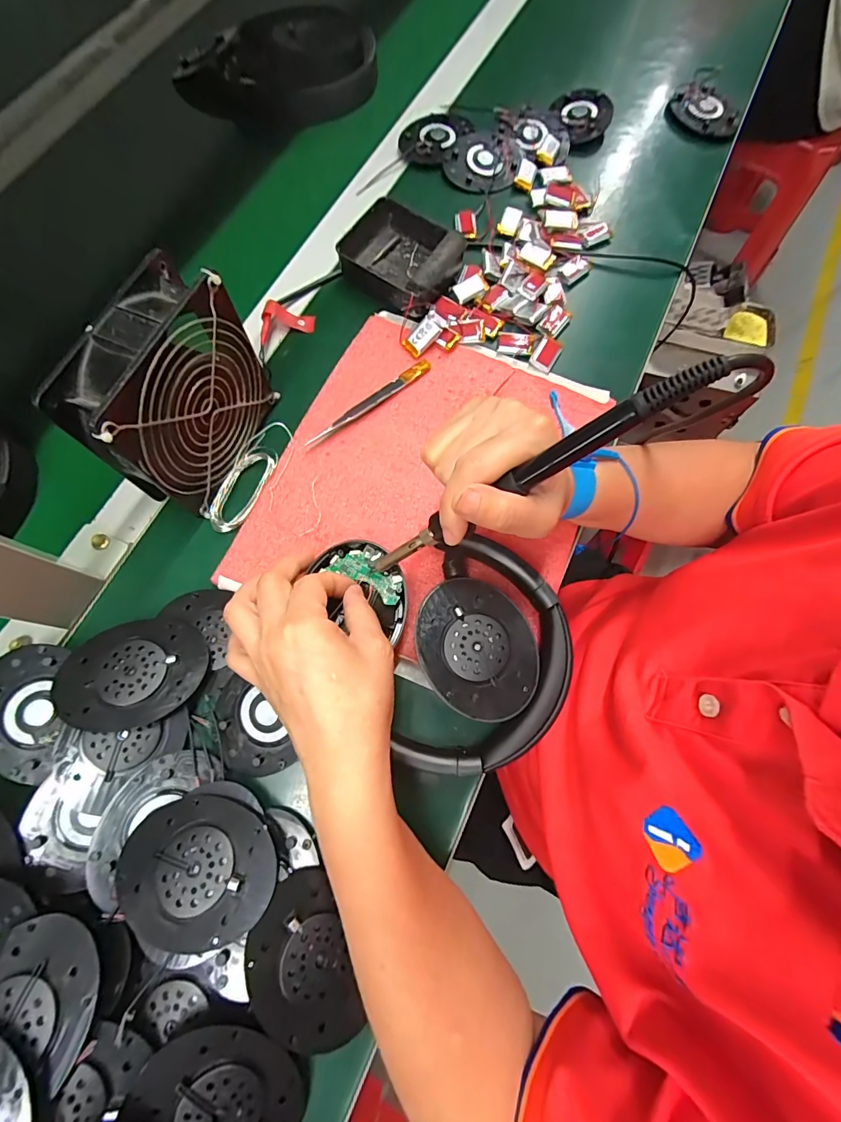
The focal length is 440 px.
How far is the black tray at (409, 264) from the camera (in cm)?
39.8
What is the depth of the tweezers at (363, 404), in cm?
35.8
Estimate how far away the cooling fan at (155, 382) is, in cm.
29.3
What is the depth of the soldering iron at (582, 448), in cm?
22.4
